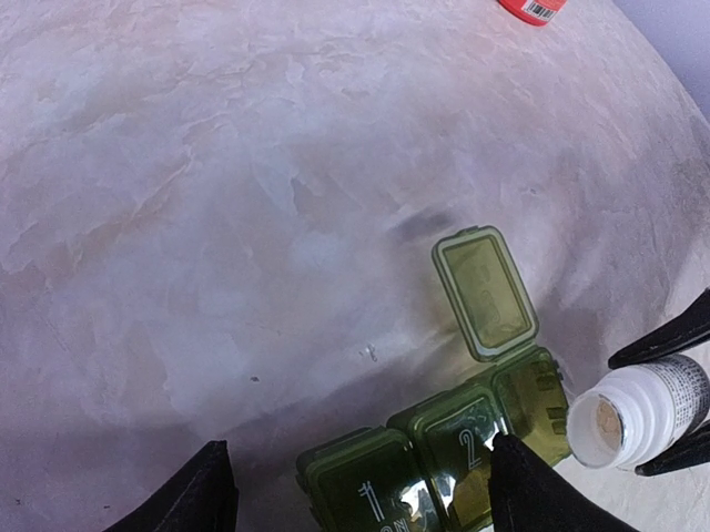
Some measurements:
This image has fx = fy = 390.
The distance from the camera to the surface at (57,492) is 78 millimetres.
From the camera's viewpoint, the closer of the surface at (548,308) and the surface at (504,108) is the surface at (548,308).
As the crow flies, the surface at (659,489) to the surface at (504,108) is 221 millimetres.
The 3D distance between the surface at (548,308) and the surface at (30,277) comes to 191 millimetres.
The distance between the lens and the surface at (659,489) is 139 millimetres.
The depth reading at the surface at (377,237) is 135 millimetres.
